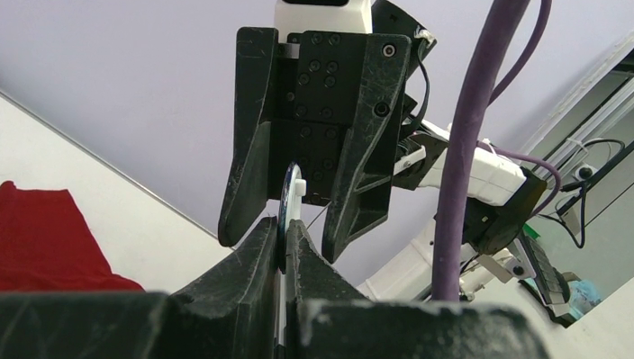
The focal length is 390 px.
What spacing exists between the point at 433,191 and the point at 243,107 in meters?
0.73

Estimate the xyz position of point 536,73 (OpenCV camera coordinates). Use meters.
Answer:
(0.456, -0.221, 0.831)

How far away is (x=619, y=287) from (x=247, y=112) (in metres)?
2.77

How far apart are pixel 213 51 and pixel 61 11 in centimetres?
28.4

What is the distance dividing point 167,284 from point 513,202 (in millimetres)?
495

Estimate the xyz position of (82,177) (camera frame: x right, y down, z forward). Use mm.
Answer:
(-395, -3, 633)

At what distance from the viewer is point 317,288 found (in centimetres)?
8.1

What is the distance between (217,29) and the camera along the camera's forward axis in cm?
71.4

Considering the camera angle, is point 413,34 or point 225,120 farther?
point 225,120

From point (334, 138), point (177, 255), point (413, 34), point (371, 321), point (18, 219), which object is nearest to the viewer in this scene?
point (371, 321)

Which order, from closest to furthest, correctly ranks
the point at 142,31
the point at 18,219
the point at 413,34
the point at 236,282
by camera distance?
the point at 236,282 → the point at 413,34 → the point at 18,219 → the point at 142,31

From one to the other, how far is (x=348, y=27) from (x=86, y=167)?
60.8 cm

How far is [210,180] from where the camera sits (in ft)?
2.66

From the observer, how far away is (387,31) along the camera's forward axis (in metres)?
0.28

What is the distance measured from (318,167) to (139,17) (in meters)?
0.64

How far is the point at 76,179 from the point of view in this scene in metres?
0.62

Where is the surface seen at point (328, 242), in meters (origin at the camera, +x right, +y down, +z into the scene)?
(0.004, 0.026, 0.162)

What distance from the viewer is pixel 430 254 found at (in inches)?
21.32

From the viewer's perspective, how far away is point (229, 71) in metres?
0.74

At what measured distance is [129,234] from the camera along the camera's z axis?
0.60 m

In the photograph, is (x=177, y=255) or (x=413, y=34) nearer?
(x=413, y=34)

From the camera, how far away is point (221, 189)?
2.688 ft

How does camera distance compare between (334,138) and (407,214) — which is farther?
(407,214)
